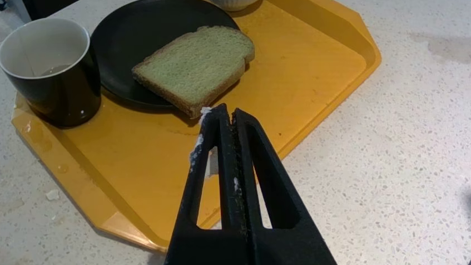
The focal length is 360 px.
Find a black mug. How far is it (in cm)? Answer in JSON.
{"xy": [46, 54], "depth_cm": 41.6}
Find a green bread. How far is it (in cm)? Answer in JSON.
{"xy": [192, 69], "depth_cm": 43.1}
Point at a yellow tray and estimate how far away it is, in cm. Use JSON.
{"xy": [115, 160], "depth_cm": 40.0}
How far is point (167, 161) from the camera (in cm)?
39.8
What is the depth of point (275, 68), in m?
0.48
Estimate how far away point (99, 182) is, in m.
0.37
